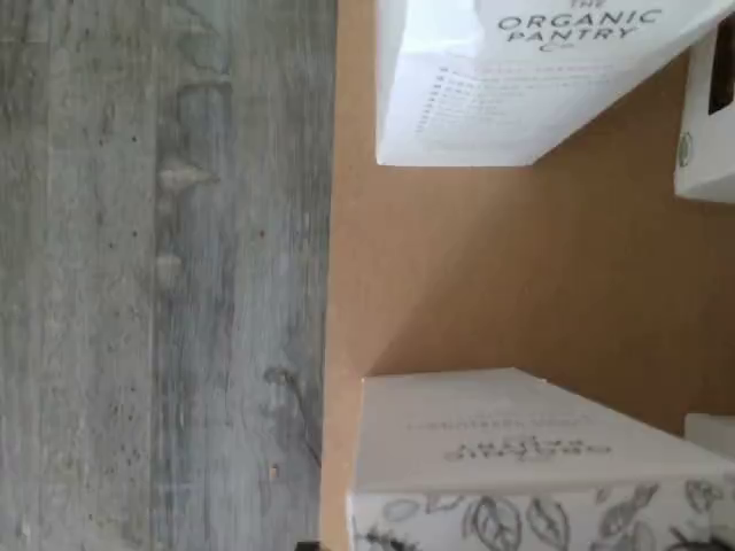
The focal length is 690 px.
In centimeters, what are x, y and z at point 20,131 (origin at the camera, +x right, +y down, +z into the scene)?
(-18.2, -8.0, 35.5)

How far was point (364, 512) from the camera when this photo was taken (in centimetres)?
10.9

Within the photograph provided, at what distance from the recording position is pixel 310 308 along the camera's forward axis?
1.190 feet

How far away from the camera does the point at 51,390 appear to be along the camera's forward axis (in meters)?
0.35

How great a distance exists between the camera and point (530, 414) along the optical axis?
167 mm

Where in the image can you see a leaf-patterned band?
(528, 511)

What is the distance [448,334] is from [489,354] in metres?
0.02

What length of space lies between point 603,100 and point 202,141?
9.04 inches

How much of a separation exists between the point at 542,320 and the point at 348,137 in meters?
0.11

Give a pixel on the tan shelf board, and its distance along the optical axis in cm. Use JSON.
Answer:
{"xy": [461, 276], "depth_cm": 29.4}

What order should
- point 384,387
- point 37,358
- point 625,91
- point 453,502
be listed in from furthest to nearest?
1. point 37,358
2. point 384,387
3. point 625,91
4. point 453,502

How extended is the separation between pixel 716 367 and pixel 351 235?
16.3 cm

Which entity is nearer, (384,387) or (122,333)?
(384,387)

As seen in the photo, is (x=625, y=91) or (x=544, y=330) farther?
(x=544, y=330)

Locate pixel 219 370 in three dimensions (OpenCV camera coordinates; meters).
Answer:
(-0.082, 0.043, 0.360)

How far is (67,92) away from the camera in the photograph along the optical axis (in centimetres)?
35.6

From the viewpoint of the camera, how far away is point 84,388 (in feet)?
1.17

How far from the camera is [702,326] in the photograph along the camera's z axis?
0.961 feet

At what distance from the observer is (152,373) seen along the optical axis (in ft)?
1.17
